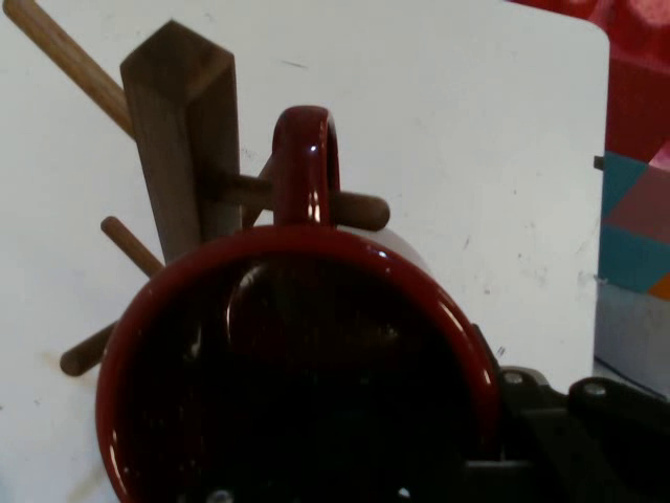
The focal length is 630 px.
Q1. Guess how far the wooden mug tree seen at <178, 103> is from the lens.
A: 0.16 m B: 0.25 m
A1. A

